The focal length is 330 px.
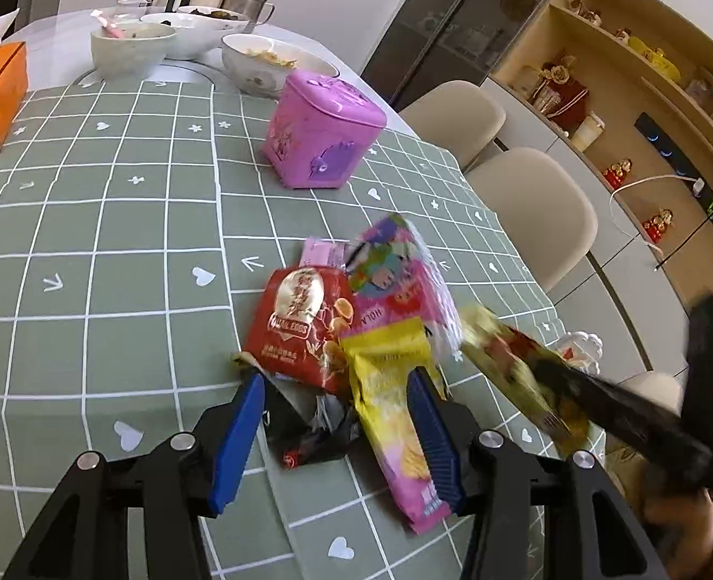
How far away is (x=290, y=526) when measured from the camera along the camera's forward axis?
133 millimetres

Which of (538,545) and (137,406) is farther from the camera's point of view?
(538,545)

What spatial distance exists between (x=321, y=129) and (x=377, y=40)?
190.2 centimetres

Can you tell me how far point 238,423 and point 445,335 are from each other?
0.417 ft

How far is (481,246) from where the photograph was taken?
409mm

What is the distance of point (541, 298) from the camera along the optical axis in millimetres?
421

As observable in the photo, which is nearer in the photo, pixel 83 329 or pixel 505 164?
pixel 83 329

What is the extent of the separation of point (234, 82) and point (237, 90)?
1.4 cm

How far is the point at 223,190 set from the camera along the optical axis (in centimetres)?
24.4

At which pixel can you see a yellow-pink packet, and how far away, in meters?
[391,418], 0.173 meters

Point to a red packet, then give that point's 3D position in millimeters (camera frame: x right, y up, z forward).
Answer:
[302,326], at (-30, -20, 182)

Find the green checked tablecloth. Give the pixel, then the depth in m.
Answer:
(66, 277), 0.141 m

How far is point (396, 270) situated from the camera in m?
0.206

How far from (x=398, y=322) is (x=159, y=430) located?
142mm

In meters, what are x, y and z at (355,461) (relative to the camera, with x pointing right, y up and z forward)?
(0.001, -0.098, 0.173)

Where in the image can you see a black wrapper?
[315, 434]

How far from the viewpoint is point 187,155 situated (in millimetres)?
247

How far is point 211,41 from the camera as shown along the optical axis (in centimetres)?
35.5

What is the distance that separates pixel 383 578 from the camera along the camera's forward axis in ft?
0.437

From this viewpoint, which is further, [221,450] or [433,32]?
[433,32]

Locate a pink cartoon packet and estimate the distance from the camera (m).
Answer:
[391,271], 0.207 m

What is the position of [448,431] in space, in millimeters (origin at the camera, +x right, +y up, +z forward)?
(26, -38, 83)

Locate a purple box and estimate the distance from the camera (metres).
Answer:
(321, 130), 0.238 metres
